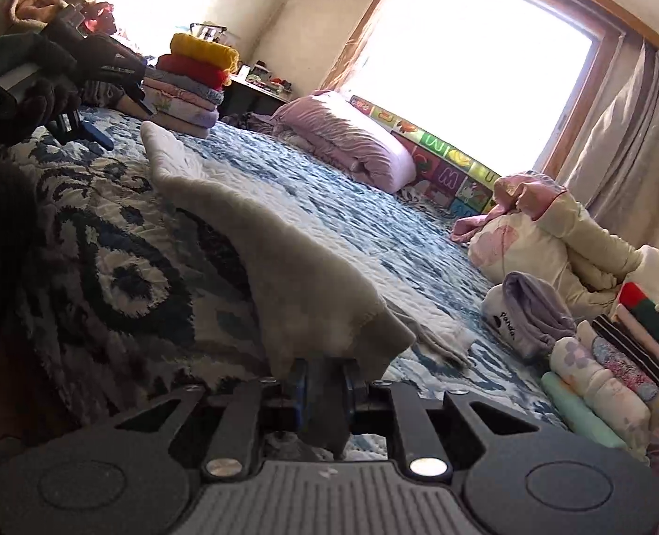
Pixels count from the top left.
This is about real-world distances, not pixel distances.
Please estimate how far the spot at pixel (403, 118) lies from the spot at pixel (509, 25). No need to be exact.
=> About 102 cm apart.
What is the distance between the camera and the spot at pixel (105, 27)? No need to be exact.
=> 89 cm or so.
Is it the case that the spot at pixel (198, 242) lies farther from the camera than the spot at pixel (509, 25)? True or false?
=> false
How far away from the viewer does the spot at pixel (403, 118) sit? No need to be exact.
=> Somewhere near 188 cm.
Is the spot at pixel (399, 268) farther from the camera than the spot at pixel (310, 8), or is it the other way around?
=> It's the spot at pixel (310, 8).
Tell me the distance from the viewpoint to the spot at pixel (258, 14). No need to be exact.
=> 204 cm from the camera.
